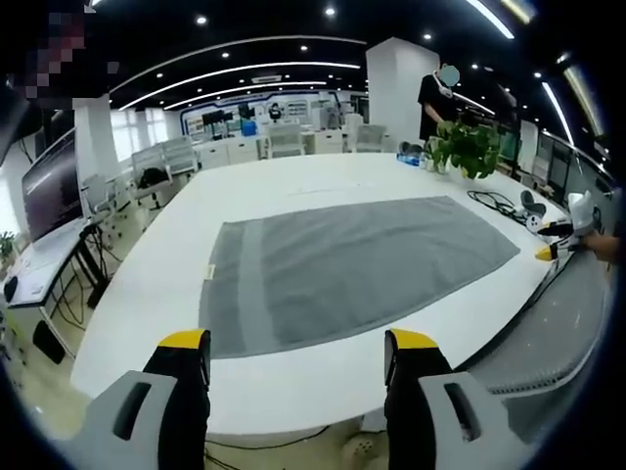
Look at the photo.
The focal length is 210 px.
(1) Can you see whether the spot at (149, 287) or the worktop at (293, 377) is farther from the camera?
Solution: spot at (149, 287)
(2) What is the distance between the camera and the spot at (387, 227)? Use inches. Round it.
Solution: 17
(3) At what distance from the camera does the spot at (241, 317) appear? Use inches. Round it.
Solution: 10
